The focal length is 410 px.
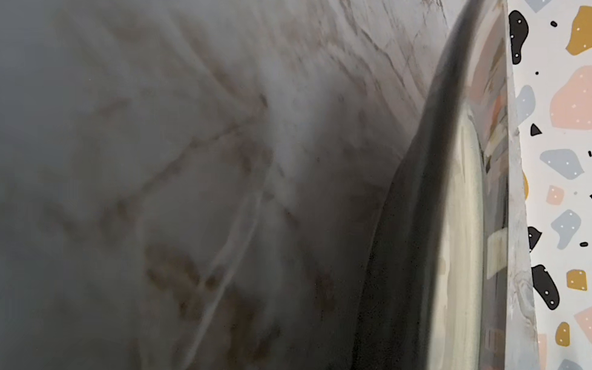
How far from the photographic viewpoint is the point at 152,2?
91mm

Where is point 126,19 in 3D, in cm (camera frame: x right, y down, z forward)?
(-3.3, -3.1, 8.8)

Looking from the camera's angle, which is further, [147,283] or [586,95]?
[586,95]

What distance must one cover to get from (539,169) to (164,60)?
0.413 m

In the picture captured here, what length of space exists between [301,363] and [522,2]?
1.325ft

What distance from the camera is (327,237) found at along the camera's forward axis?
0.432ft

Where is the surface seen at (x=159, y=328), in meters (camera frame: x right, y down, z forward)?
(-0.027, 0.027, 0.091)

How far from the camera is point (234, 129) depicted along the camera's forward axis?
0.347 ft

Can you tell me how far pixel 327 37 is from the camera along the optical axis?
0.446ft

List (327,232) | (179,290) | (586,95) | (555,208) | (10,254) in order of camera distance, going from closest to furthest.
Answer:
(10,254), (179,290), (327,232), (586,95), (555,208)

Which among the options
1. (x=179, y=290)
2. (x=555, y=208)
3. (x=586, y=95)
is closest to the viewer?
(x=179, y=290)

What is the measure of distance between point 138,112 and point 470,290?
0.174 m

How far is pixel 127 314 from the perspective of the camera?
8.7cm

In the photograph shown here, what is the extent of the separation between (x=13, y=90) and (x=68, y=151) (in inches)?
0.46

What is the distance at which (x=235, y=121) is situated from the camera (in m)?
0.106

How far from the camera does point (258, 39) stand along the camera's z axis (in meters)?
0.113

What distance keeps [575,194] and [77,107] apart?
0.438 m

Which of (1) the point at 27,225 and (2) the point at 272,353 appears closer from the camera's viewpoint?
(1) the point at 27,225

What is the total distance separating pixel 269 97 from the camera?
115 mm

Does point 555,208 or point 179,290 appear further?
point 555,208

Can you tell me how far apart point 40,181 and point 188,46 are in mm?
40

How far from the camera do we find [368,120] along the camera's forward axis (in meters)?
0.154

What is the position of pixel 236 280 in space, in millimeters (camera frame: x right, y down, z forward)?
(-13, 21, 105)
